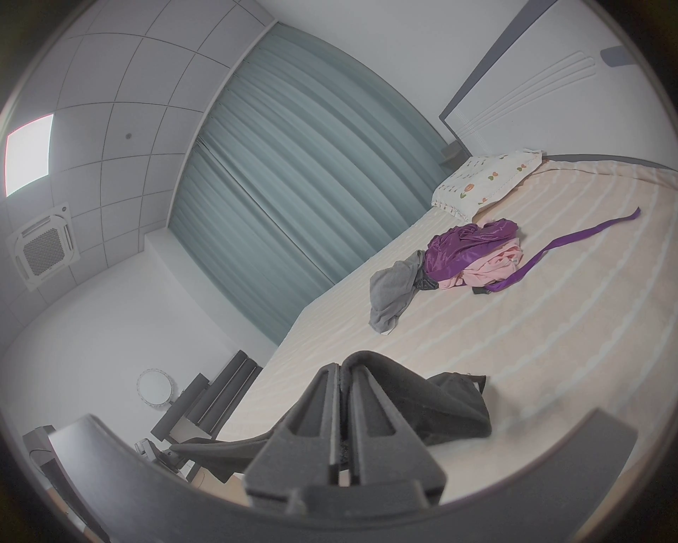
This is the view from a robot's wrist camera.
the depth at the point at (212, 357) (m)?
2.22

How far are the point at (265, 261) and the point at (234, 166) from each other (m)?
1.15

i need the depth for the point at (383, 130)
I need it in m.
1.27

